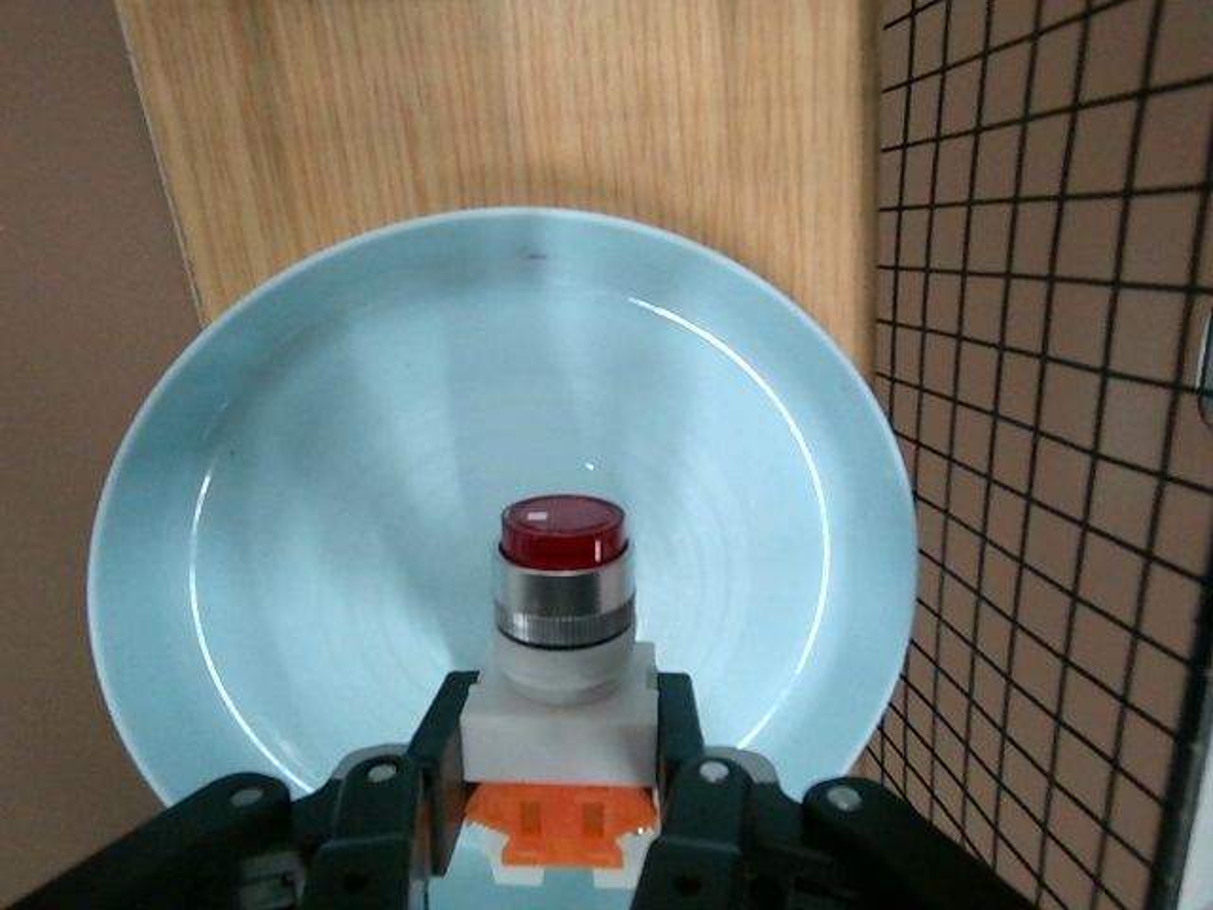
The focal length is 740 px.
The estimated width of the red button is 2.2 centimetres.
Of the red button and the plate, the one in front from the camera's view is the red button.
Between the red button at column 550, row 531 and the plate at column 317, row 473, the distance is 6.7 centimetres.
